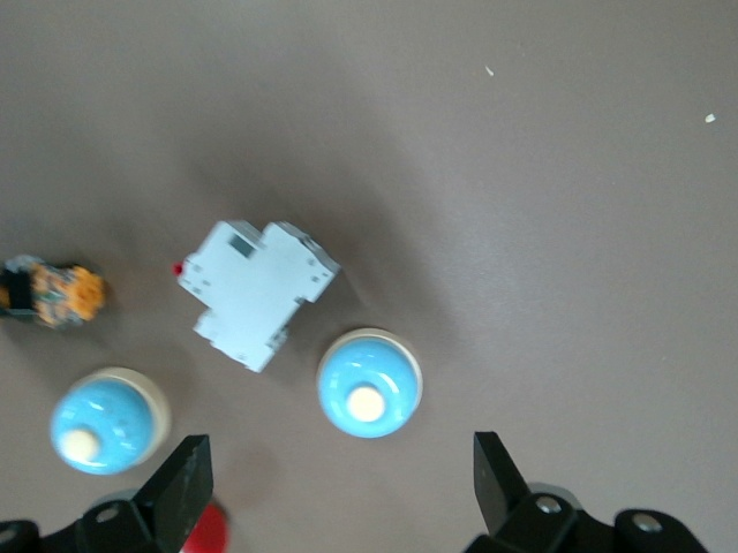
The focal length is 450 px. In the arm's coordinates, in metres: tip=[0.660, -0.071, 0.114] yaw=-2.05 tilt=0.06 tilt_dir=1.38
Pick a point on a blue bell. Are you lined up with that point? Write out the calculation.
Blue bell: pixel (369, 384)
Spot straight below the gripper: (359, 365)
Error right in the image ≈ 0.005 m
Error up in the image ≈ -0.008 m
Image right, in the arm's axes = (cos(yaw), sin(yaw)) = (cos(-2.05), sin(-2.05)) = (-0.461, -0.887)
Image up, in the arm's axes = (-sin(yaw), cos(yaw)) = (0.887, -0.461)
Move = error right × image right + error up × image up = 0.005 × (-0.461, -0.887) + (-0.008) × (0.887, -0.461) = (-0.009, -0.001) m
Target = tip + move = (0.660, -0.071) + (-0.009, -0.001) = (0.651, -0.072) m
Length of the move = √((-0.009)² + (-0.001)²) = 0.009 m
Lined up (within 0.02 m)? 0.009 < 0.02, so yes
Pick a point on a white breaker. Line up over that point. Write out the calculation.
White breaker: pixel (256, 292)
Spot straight below the gripper: (359, 365)
Error right in the image ≈ -0.056 m
Error up in the image ≈ 0.042 m
Image right, in the arm's axes = (cos(yaw), sin(yaw)) = (cos(-2.05), sin(-2.05)) = (-0.461, -0.887)
Image up, in the arm's axes = (-sin(yaw), cos(yaw)) = (0.887, -0.461)
Move = error right × image right + error up × image up = -0.056 × (-0.461, -0.887) + 0.042 × (0.887, -0.461) = (0.063, 0.030) m
Target = tip + move = (0.660, -0.071) + (0.063, 0.030) = (0.723, -0.041) m
Length of the move = √(0.063² + 0.030²) = 0.070 m
Lined up already (within 0.02 m)? 0.070 ≥ 0.02, so no
